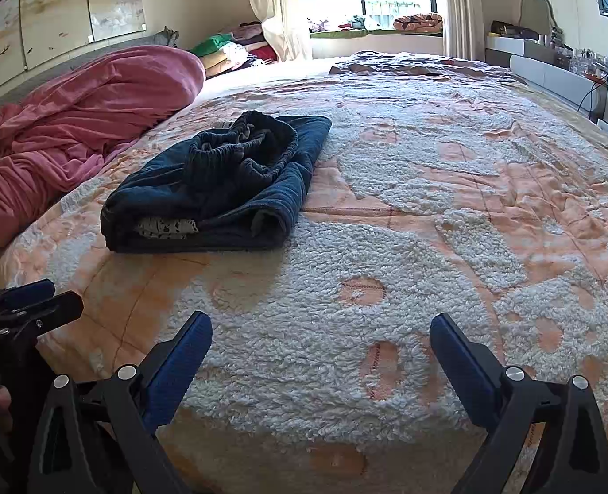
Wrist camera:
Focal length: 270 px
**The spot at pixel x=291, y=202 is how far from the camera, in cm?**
The estimated depth of the spot at pixel x=291, y=202 from the camera is 17.8 cm.

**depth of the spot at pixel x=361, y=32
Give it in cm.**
Seen from the camera, the spot at pixel x=361, y=32 lies at a depth of 208.6 cm.

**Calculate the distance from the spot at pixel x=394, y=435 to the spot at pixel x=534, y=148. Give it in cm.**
The 3D distance between the spot at pixel x=394, y=435 and the spot at pixel x=534, y=148 comes to 35.2 cm.

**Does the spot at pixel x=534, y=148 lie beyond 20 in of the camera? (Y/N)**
N

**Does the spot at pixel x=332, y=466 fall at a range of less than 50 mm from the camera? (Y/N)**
N

